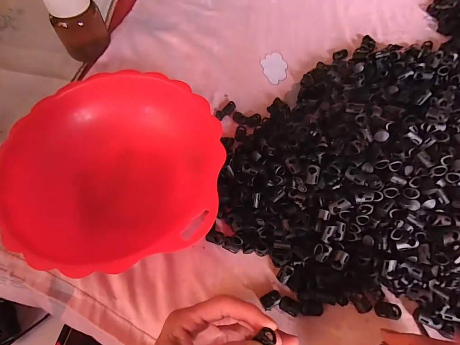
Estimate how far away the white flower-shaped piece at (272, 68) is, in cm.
43.3
